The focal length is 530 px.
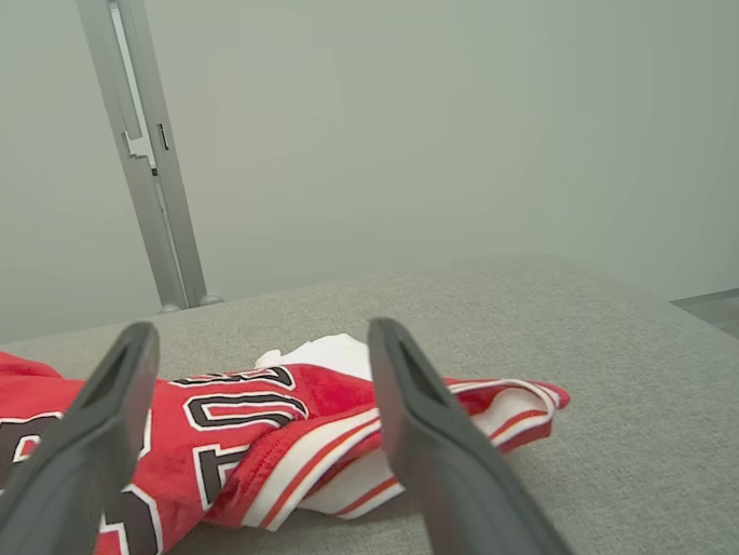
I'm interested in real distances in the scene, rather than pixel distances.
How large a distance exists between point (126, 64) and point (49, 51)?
3.81 inches

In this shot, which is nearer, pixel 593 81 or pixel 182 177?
pixel 182 177

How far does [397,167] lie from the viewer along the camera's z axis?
0.81 meters

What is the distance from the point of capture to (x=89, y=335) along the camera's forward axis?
1.453 feet

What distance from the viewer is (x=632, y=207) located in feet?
3.12

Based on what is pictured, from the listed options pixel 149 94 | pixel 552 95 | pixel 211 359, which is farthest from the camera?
pixel 552 95

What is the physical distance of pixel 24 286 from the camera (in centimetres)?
68.9

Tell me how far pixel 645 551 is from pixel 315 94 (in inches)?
24.93

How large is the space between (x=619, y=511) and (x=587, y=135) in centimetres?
71.3

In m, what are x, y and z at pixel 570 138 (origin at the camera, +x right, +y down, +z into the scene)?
(0.287, -0.204, 0.871)

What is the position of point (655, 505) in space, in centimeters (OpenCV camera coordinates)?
(12.9, 10.6, 27.3)

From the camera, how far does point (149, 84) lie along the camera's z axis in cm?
65.6

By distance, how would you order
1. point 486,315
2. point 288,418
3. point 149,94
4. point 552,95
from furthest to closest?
point 552,95, point 149,94, point 486,315, point 288,418

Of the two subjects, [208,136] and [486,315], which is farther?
[208,136]

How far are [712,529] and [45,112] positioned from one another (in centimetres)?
74.4

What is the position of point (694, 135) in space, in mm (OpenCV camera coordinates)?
(483, -215, 931)

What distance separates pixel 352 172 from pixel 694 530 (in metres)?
0.61

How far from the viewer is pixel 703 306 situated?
3.559ft

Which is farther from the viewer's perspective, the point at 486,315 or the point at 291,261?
the point at 291,261

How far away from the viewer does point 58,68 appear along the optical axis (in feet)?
1.99

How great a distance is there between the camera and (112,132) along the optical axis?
65.6 cm

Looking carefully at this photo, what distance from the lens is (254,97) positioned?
27.81 inches

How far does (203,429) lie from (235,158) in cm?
57.0
